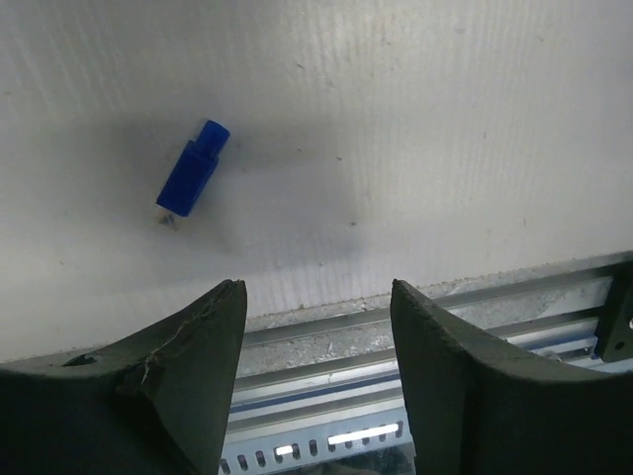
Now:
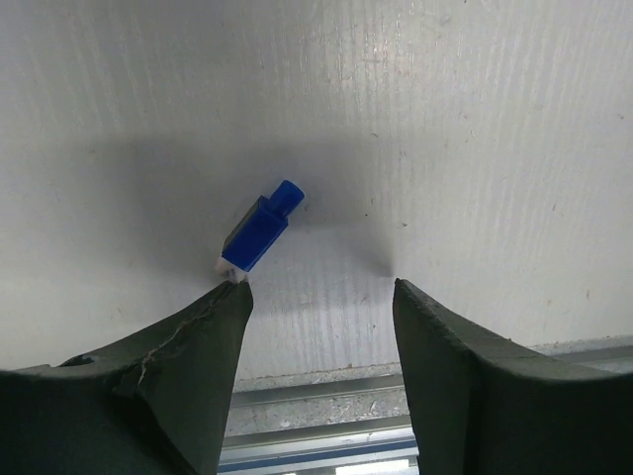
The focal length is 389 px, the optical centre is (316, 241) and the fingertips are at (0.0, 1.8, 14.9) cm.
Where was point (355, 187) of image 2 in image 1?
[285, 123]
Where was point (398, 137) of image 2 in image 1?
[323, 67]
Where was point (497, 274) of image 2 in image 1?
[436, 206]
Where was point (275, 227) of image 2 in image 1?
[205, 167]
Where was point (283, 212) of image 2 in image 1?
[211, 152]
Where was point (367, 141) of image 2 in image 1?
[292, 73]
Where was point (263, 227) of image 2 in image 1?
[193, 169]
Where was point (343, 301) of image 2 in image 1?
[288, 240]
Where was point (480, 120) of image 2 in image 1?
[403, 46]
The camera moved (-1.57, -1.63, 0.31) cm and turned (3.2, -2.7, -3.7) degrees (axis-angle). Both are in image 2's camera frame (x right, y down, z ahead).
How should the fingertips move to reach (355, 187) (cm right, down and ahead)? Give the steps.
In image 1: (285, 123)
Lens distortion: small
With the camera's turn undone = (285, 123) rotated by (-3.2, 2.7, 3.7) degrees = (311, 145)
Parallax in x = 311 - 355 = -44 px
Pixels from centre = 311 - 316 = -5 px
Depth = (focal length × move right - pixels from centre × move ahead) / parallax = (389 × (-1.57) - (-5) × 0.31) / (-44) = (-610.73 - (-1.55)) / (-44) = -609.18 / (-44) = 13.8 cm
Right of the camera = (x - centre x) × depth / focal length = (355 - 316) × 13.8 / 389 = 1.4 cm
Down from the camera = (y - centre y) × depth / focal length = (187 - 241) × 13.8 / 389 = -1.9 cm
Offset = (right, down, depth) - fingertips = (1.4, -1.9, 13.8) - (0.0, 1.8, 14.9) = (1.4, -3.7, -1.1) cm
Would the fingertips close on that exact spot? no
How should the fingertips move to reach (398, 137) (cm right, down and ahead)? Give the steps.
In image 1: (323, 67)
Lens distortion: small
With the camera's turn undone = (323, 67) rotated by (-3.2, 2.7, 3.7) degrees = (351, 93)
Parallax in x = 351 - 398 = -47 px
Pixels from centre = 351 - 316 = 35 px
Depth = (focal length × move right - pixels from centre × move ahead) / parallax = (389 × (-1.57) - 35 × 0.31) / (-47) = (-610.73 - 10.85) / (-47) = -621.58 / (-47) = 13.2 cm
Right of the camera = (x - centre x) × depth / focal length = (398 - 316) × 13.2 / 389 = 2.8 cm
Down from the camera = (y - centre y) × depth / focal length = (137 - 241) × 13.2 / 389 = -3.5 cm
Offset = (right, down, depth) - fingertips = (2.8, -3.5, 13.2) - (0.0, 1.8, 14.9) = (2.8, -5.3, -1.7) cm
Would the fingertips close on that exact spot? no
